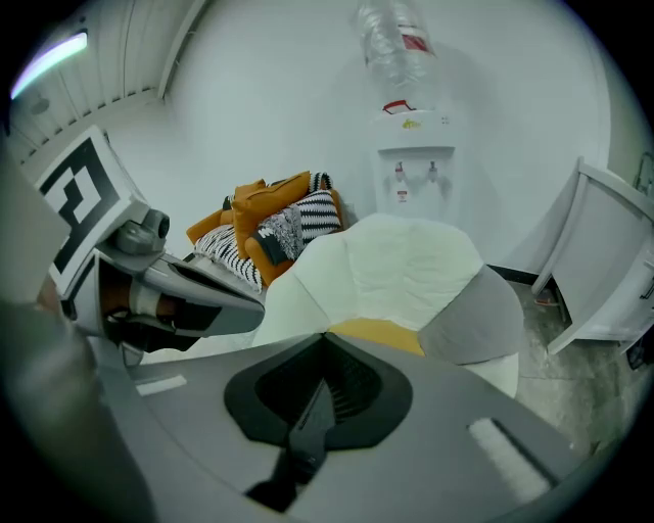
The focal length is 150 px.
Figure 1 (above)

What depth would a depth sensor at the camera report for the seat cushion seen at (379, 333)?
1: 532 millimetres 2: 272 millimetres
1
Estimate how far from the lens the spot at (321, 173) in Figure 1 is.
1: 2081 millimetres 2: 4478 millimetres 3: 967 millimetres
3
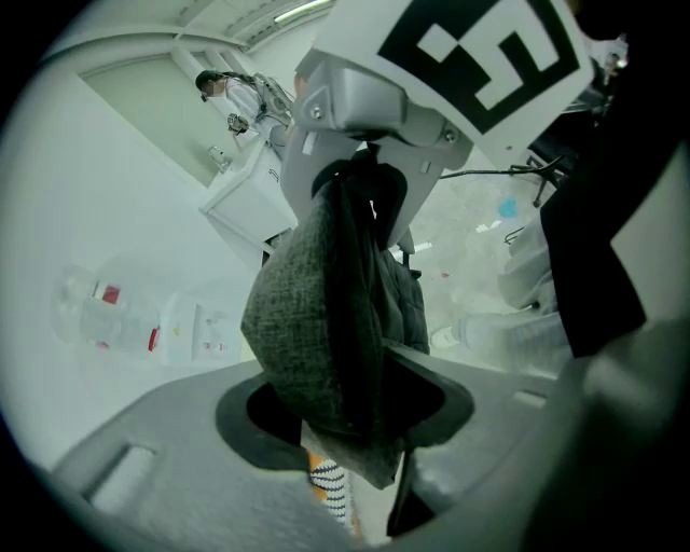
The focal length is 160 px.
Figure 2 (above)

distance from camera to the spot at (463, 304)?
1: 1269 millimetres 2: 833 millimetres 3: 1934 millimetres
2
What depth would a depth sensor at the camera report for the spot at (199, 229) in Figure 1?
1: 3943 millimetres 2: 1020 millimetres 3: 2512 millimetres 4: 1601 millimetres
4
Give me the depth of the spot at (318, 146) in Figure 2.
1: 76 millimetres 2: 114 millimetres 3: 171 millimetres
1
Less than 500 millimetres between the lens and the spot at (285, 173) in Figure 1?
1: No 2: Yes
1
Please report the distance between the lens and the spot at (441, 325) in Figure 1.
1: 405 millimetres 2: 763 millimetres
1
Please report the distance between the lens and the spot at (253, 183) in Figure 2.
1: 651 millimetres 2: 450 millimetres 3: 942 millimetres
3
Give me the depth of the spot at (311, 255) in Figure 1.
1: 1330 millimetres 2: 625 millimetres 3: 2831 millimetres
2
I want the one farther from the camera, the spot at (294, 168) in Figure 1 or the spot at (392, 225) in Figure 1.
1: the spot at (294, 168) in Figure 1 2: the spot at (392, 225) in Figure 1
1
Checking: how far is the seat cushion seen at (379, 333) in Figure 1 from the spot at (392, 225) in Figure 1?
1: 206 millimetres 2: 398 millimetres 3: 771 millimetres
2
